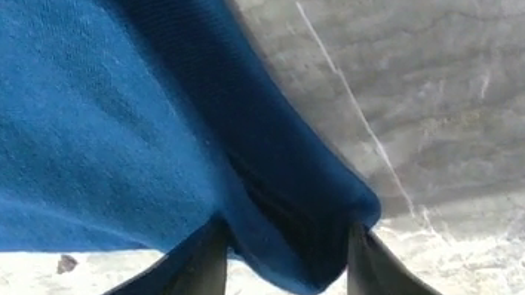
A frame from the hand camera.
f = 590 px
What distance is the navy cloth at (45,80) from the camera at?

about 11.8 cm

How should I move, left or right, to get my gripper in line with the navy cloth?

left

